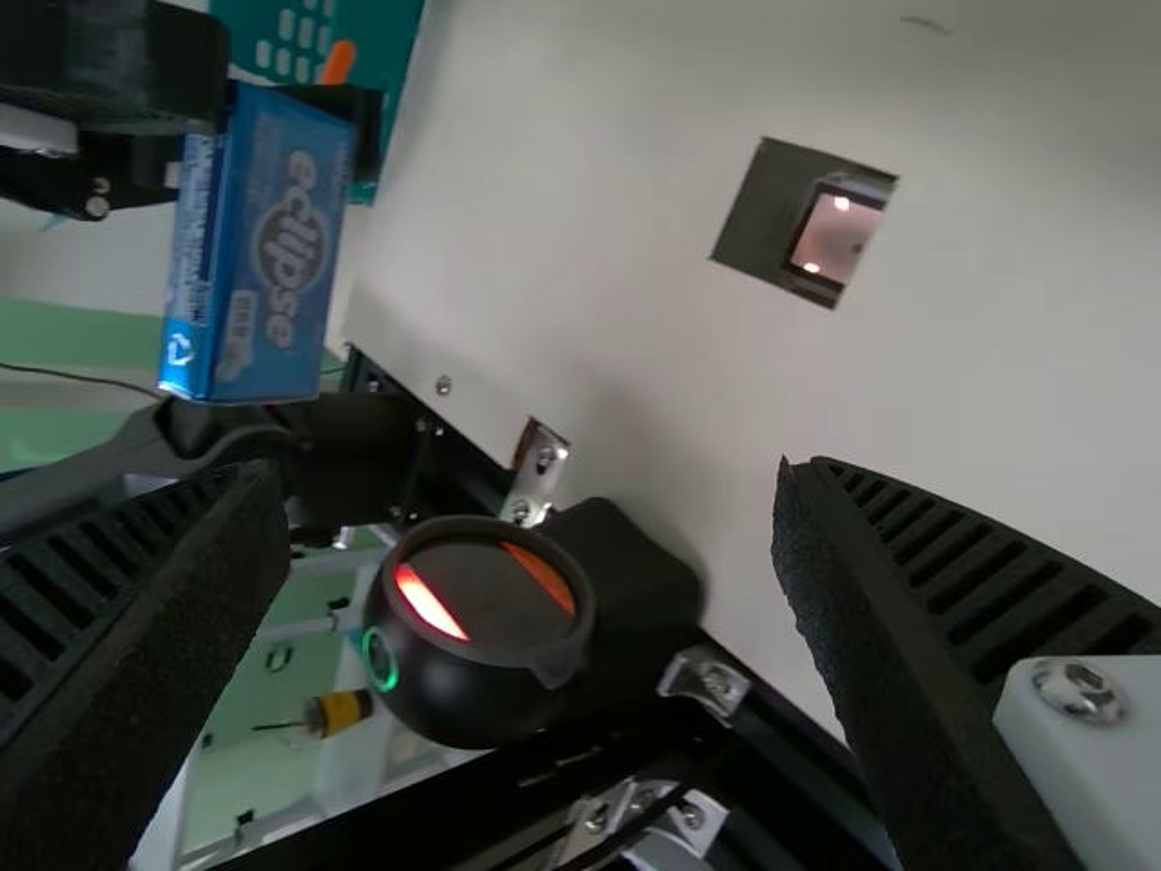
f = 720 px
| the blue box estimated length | 7.6 cm |
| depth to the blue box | 16.9 cm |
